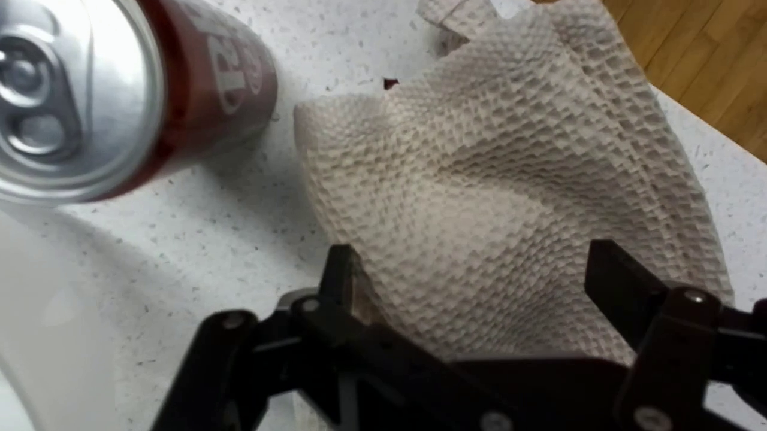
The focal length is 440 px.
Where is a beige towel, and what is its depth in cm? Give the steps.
Pixel: (512, 159)
Edge pixels: (362, 260), (663, 114)
Span in the image = √((663 - 362)² + (260 - 114)²) = 335 px
Physical span ≈ 11.0 cm
Depth = focal length · physical span / span in the image = 440 · 11.0 / 335 = 14.4 cm
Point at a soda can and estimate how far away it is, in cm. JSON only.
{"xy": [139, 76], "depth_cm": 8.8}
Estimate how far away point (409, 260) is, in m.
0.156
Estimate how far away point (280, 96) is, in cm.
18.8
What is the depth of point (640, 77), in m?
0.138
